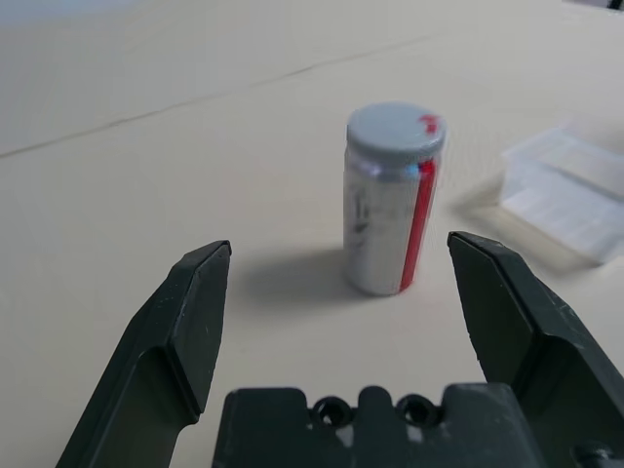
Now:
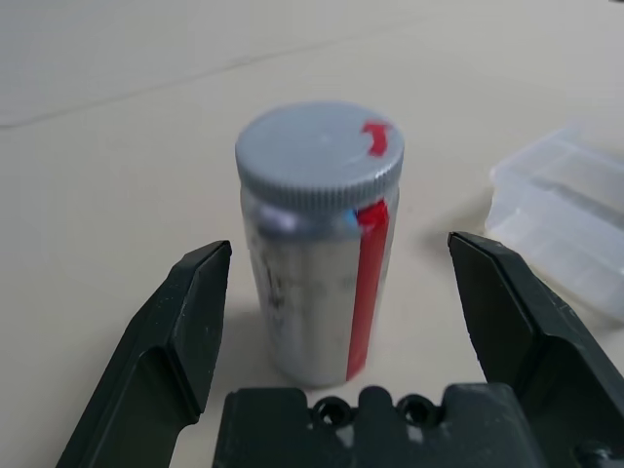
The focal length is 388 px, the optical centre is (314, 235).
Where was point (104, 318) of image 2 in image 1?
hidden
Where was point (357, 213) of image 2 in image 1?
[419, 164]
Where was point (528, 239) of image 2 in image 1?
[534, 207]
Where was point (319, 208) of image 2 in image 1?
[396, 161]
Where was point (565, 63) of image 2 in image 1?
[576, 69]
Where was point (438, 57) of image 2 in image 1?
[464, 65]
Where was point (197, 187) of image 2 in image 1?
[278, 169]
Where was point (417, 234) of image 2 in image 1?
[447, 203]
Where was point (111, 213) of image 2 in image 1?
[218, 186]
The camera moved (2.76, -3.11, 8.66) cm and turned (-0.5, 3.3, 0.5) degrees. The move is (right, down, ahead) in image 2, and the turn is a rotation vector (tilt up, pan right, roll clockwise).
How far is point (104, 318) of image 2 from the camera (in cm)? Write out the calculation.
Match in image 1: hidden, so can't triangulate
Estimated depth ≈ 19.7 cm
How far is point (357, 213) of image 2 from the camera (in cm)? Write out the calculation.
Match in image 1: (419, 164)
Lens distortion: small
With the camera's turn undone = (419, 164) rotated by (0.5, -3.3, -0.5) degrees = (395, 161)
Shift in y = 161 − 213 = -52 px
Pixels from centre = 161 − 235 = -74 px
Depth = (focal length × move down − pixels from centre × move ahead) / shift = (388 × (-3.11) − (-74) × 8.66) / (-52) = (-1206.68 − (-640.84)) / (-52) = -565.84 / (-52) = 10.9 cm
